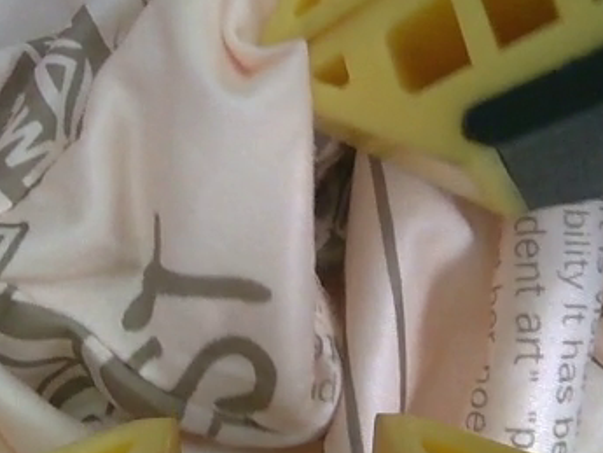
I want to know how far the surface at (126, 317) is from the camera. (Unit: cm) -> 9.9
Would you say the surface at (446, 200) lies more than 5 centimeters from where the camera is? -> yes
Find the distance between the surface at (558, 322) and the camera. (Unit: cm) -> 11.1
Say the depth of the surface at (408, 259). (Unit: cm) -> 10.9
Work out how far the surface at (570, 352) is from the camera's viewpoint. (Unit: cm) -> 11.2
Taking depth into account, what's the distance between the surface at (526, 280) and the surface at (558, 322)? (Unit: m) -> 0.008
